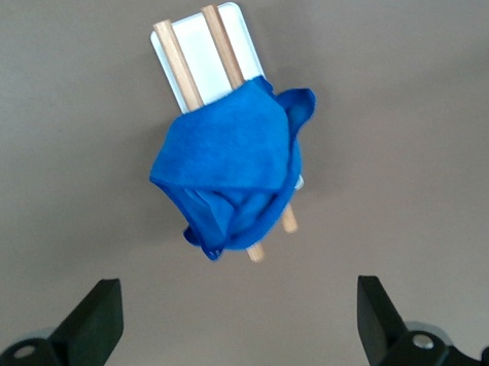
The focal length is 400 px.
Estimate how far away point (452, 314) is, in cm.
59.7
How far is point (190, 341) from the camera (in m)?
0.565
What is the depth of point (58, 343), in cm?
11.3
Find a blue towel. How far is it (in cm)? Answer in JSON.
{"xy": [228, 165], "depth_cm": 35.1}
